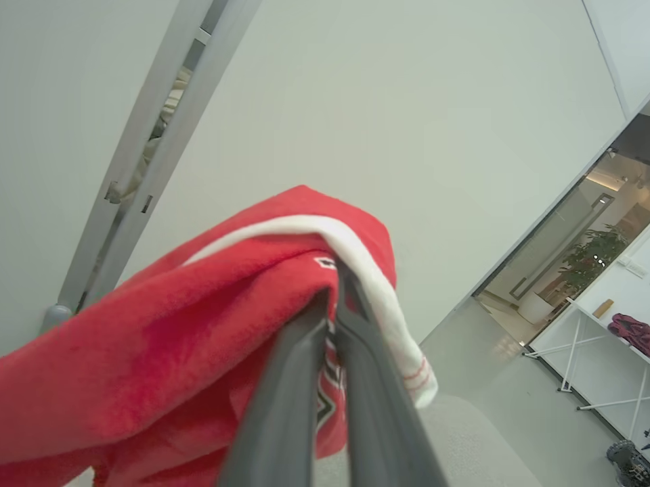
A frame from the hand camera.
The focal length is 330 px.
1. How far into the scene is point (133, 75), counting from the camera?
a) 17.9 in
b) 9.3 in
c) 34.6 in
a)
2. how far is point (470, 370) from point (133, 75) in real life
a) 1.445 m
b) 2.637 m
b)
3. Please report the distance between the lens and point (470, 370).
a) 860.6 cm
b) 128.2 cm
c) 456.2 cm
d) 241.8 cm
d)
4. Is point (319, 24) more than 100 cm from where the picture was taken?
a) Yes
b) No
b)
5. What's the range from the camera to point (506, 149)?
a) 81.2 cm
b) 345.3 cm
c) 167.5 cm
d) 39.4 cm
a)
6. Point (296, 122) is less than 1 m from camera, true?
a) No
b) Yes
b)
